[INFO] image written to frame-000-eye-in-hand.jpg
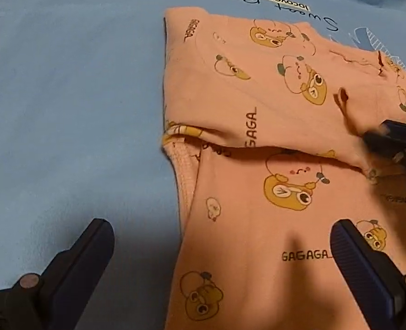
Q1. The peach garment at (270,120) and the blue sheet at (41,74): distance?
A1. 163 millimeters

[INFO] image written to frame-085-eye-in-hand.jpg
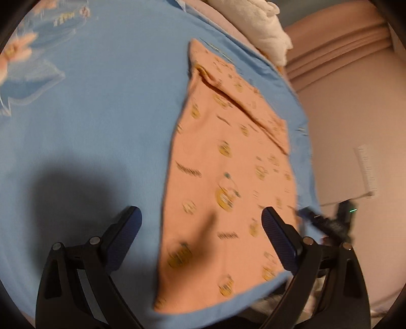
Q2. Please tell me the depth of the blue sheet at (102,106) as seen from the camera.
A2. 131 millimeters

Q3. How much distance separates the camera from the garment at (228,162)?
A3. 237 millimeters

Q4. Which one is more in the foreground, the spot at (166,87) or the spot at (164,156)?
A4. the spot at (164,156)

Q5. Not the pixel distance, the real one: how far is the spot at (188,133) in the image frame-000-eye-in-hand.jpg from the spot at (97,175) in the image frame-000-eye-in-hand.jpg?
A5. 55 millimeters

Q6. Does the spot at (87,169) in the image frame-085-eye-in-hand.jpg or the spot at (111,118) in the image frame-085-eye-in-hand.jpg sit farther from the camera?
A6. the spot at (111,118) in the image frame-085-eye-in-hand.jpg

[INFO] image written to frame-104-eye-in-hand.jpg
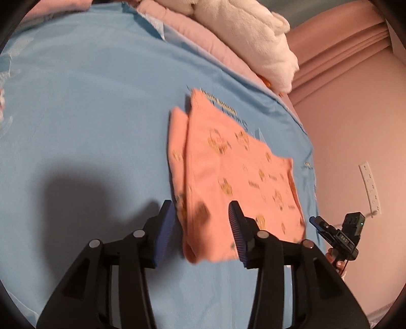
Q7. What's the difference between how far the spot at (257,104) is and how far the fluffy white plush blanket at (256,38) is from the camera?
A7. 128 millimeters

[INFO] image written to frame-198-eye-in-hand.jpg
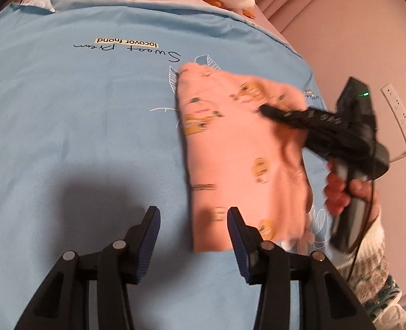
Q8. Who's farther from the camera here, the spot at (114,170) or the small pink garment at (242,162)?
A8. the small pink garment at (242,162)

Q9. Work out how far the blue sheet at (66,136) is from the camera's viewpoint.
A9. 131 millimeters

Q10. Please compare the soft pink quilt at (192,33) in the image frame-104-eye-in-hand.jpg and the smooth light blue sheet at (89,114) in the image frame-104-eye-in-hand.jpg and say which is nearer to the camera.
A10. the smooth light blue sheet

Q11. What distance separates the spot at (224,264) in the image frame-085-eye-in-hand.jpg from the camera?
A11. 167 millimeters

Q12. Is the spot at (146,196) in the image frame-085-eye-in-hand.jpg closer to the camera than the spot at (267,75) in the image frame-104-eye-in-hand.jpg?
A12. yes

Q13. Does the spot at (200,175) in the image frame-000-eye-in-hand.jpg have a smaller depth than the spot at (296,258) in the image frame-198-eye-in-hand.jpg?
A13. no

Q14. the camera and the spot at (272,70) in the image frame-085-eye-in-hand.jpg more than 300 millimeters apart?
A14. yes

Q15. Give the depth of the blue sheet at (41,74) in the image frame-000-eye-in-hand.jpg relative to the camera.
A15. 172 millimeters

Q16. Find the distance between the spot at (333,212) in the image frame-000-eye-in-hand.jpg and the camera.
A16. 158 millimeters

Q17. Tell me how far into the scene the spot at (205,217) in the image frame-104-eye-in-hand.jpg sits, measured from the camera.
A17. 157 millimeters

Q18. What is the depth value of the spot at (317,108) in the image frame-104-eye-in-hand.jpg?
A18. 1149 millimeters

